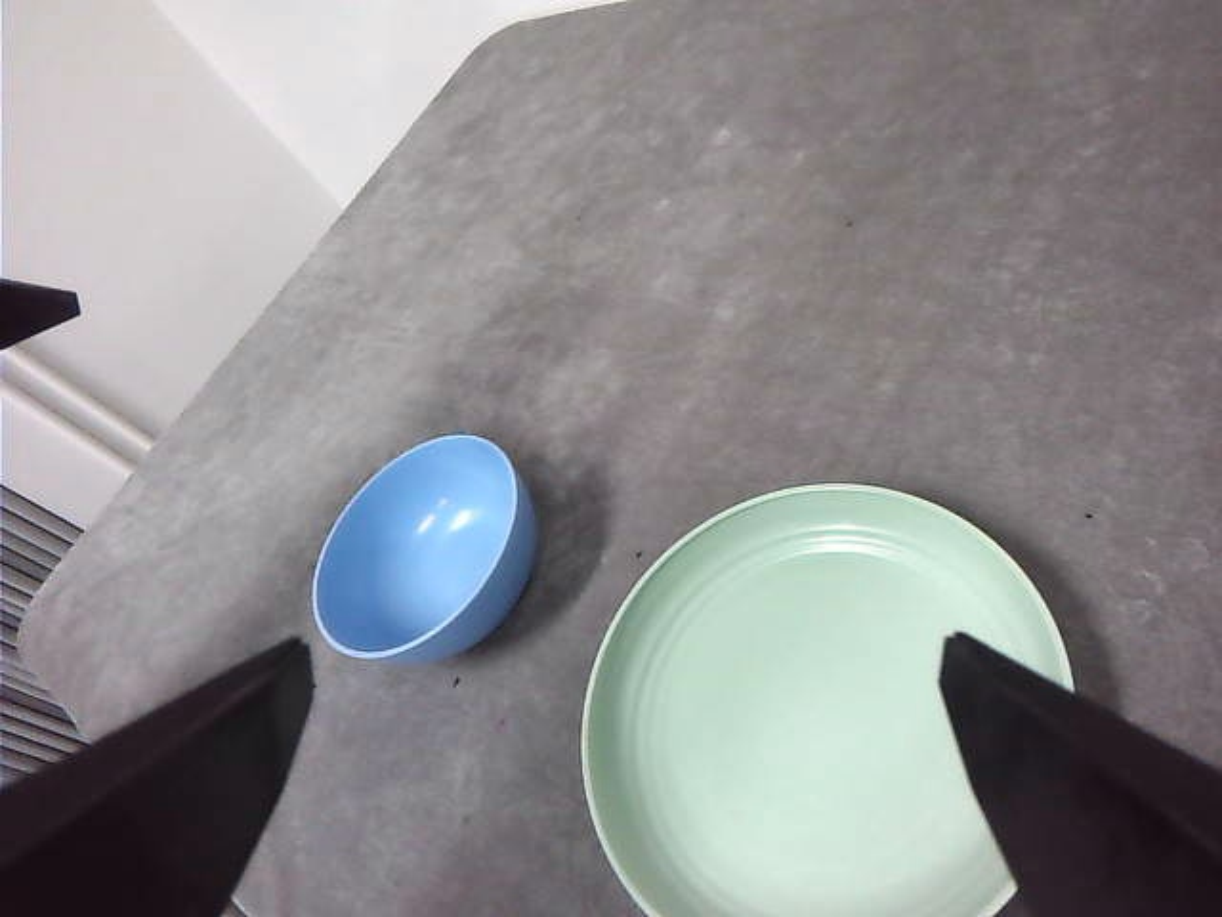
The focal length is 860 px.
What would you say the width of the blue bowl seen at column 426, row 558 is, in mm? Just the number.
131
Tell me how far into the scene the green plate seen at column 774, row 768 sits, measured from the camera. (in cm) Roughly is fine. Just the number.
36
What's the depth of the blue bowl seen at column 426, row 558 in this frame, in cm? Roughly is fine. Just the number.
52
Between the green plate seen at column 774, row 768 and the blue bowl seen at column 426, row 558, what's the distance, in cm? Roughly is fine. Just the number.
25
